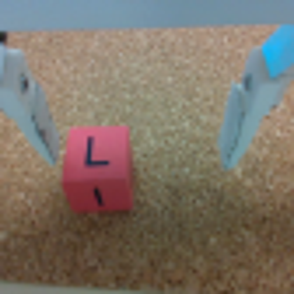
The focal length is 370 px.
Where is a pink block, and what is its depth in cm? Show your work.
Pixel: (96, 162)
Opposite edges: (98, 127), (98, 208)
Size in the image = 208 - 127 = 81 px
True size ≈ 4.4 cm
Depth = focal length · true size / size in the image = 370 · 4.4 / 81 = 20.1 cm
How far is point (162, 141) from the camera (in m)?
0.241
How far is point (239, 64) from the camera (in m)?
0.280
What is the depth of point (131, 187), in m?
0.201
